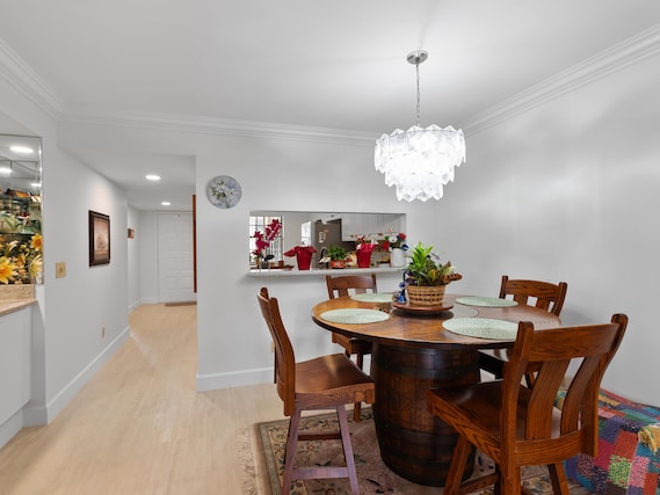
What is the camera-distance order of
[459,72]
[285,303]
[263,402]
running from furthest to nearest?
[285,303] > [263,402] > [459,72]

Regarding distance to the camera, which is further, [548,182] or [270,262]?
[270,262]

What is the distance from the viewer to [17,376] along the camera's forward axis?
226 cm

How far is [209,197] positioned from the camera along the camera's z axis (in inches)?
121

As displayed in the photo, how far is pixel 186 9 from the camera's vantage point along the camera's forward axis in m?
1.65

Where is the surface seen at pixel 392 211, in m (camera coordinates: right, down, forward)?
(0.65, -0.37, 3.70)

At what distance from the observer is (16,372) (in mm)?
2247

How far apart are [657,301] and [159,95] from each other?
3.40 meters

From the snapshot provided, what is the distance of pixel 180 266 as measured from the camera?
24.0 ft

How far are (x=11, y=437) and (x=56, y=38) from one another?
2.47 metres

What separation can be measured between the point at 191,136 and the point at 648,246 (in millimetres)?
3293

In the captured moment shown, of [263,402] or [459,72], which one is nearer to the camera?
[459,72]

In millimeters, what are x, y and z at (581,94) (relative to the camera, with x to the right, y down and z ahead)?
(1657, -1011, 2383)

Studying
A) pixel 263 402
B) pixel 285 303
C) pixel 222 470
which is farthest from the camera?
pixel 285 303

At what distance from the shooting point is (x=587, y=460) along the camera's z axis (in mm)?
1814

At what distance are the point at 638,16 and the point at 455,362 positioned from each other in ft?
6.42

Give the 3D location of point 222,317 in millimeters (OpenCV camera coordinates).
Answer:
(-967, 621, 3123)

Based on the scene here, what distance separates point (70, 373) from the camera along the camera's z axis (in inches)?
111

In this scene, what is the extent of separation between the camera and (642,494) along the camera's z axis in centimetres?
163

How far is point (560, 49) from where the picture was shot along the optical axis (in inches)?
82.8

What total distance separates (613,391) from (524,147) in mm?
1778

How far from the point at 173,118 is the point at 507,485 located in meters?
3.19

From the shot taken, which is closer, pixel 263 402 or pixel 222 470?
pixel 222 470
